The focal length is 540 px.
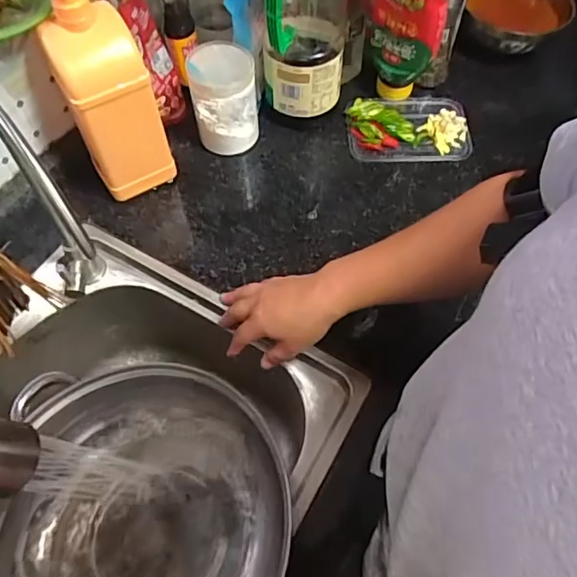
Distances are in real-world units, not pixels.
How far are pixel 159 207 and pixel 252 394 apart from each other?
27.8 centimetres

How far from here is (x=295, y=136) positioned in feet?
2.48

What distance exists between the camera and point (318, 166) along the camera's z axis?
0.73 m

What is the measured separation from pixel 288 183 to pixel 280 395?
0.29 m

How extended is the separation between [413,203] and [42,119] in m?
0.48

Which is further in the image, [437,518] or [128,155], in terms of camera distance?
[128,155]

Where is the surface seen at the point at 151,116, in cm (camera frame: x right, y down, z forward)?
(-16.0, -20.0, 62.2)

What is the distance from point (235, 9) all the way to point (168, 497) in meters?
0.56

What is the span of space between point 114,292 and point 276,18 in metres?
0.38

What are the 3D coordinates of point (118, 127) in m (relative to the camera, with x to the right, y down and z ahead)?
(-0.192, -0.183, 0.606)

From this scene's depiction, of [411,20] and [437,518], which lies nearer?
[437,518]

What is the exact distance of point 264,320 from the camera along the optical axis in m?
0.53

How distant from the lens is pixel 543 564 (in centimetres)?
21.4

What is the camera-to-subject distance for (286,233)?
0.67 meters

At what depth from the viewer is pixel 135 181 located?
0.68m

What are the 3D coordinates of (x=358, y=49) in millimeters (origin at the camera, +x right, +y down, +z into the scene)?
(103, -353, 772)

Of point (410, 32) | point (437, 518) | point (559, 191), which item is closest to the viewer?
point (437, 518)

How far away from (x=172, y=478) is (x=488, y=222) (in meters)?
0.38

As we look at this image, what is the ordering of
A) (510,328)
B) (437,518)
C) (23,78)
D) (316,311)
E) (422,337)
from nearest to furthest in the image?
(510,328) → (437,518) → (316,311) → (23,78) → (422,337)

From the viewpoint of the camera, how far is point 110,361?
0.78 metres

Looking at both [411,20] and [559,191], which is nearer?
[559,191]

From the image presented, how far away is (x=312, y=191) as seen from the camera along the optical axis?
0.71m

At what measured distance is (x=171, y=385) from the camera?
540 mm
